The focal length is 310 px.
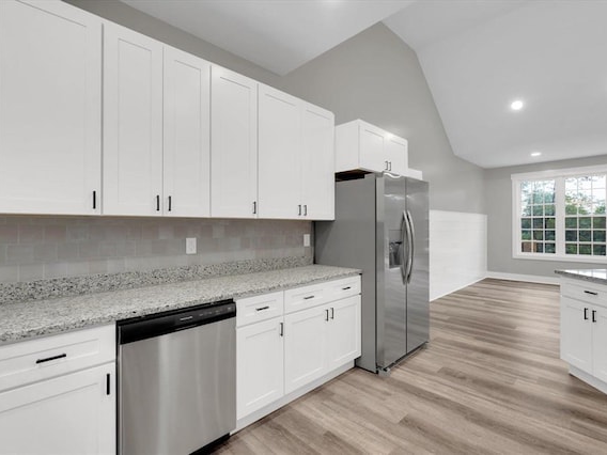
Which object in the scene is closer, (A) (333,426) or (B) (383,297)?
(A) (333,426)

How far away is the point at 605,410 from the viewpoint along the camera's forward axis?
2275 millimetres

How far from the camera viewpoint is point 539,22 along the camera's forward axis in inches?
164

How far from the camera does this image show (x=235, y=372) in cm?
197

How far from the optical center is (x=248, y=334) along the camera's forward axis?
2.05 metres

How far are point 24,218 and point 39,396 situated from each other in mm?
1001

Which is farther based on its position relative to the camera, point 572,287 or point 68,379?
point 572,287

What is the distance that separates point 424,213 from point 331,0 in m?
2.24

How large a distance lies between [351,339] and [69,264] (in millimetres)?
2234

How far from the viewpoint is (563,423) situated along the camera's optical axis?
7.02 ft

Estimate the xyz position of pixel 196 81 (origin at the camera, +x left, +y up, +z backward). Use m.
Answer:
(0.71, 0.97, -2.09)

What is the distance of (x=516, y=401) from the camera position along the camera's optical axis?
7.94 ft

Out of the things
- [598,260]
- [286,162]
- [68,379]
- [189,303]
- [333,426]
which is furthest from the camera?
[598,260]

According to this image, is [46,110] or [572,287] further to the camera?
[572,287]

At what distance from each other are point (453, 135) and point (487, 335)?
4.11m

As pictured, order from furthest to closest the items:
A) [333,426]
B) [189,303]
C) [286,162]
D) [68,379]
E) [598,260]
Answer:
[598,260]
[286,162]
[333,426]
[189,303]
[68,379]

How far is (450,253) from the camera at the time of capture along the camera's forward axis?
6147 mm

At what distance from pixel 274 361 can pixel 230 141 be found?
1.61 m

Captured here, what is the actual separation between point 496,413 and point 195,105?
3.03m

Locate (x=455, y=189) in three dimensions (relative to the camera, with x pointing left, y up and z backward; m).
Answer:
(-3.20, 0.80, -6.56)

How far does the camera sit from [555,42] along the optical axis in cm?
427

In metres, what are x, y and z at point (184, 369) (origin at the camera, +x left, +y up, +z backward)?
(0.65, -0.78, -1.72)

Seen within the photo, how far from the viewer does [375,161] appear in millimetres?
3324
